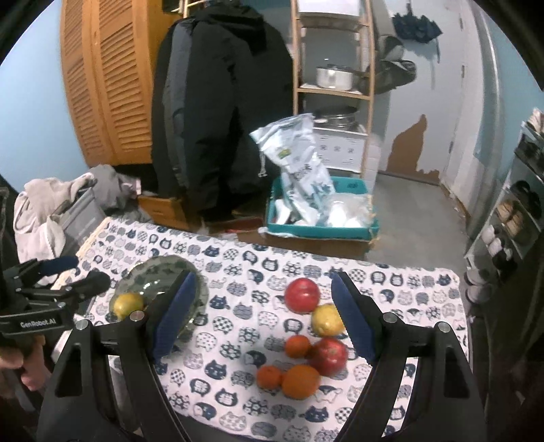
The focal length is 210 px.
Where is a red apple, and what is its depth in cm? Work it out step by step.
Location: (303, 295)
Endpoints: (284, 295), (320, 295)
Size in the image = 320 − 284 = 36 px
Physical size ≈ 6.8 cm
Depth = focal length × physical size / size in the image = 210 × 6.8 / 36 = 39.7 cm
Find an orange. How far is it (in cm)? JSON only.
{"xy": [301, 381], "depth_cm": 25.0}
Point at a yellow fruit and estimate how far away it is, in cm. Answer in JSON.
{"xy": [327, 323], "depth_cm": 31.9}
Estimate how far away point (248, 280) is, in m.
0.437
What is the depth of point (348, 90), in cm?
66.6
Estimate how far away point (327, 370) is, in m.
0.268
